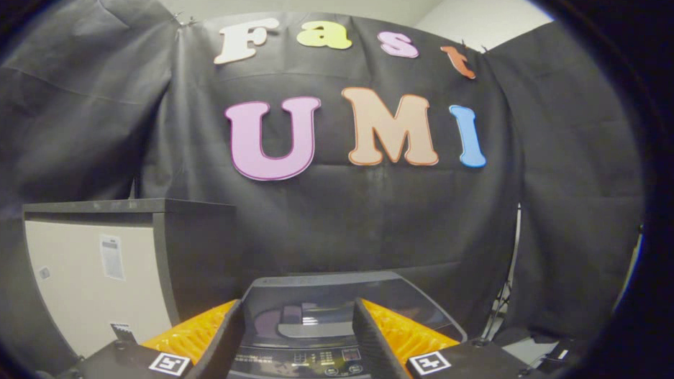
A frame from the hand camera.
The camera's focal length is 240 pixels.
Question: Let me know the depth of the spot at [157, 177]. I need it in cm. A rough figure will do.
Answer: That's 61 cm.

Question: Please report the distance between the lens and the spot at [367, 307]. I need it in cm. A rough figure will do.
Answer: Roughly 12 cm from the viewpoint.

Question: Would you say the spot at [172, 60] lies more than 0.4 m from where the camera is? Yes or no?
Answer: yes

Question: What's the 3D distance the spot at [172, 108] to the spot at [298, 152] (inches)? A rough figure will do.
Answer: 20 in

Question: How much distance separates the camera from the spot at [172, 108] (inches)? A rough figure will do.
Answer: Estimated at 25 in.

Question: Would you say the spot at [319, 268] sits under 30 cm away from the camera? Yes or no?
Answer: no

